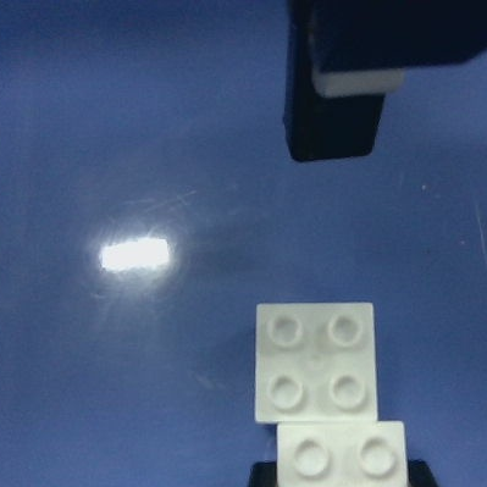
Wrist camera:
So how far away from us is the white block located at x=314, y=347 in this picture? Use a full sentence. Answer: The estimated depth of the white block located at x=314, y=347 from the camera is 15.0 centimeters.
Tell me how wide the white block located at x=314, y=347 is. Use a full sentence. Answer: Measured across, the white block located at x=314, y=347 comes to 3.1 centimeters.
